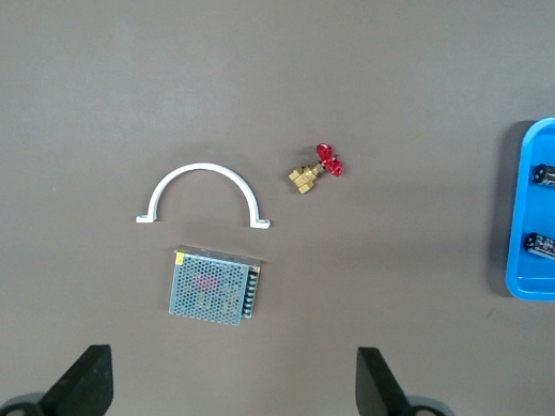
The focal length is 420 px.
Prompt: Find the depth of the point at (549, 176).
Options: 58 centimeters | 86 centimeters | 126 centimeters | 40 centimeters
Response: 58 centimeters

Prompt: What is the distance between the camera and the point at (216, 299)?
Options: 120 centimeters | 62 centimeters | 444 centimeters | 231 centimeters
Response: 62 centimeters

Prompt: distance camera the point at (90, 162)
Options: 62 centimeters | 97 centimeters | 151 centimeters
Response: 62 centimeters

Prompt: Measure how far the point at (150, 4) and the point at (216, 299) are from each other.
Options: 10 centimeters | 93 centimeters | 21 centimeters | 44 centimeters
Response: 44 centimeters

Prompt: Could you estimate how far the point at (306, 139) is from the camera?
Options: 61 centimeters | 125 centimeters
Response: 61 centimeters

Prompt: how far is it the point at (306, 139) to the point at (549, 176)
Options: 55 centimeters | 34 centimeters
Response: 34 centimeters

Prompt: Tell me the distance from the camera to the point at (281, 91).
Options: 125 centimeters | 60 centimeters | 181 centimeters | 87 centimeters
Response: 60 centimeters

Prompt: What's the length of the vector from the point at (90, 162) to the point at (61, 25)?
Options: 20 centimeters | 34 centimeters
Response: 20 centimeters

